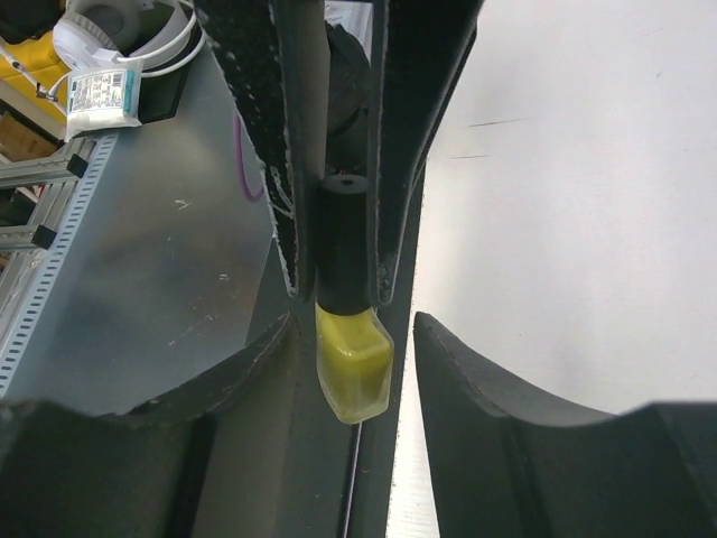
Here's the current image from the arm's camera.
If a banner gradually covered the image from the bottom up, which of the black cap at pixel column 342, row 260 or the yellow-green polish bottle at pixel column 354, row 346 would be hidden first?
the yellow-green polish bottle
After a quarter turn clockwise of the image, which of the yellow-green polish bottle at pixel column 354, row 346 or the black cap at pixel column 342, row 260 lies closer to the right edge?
the black cap
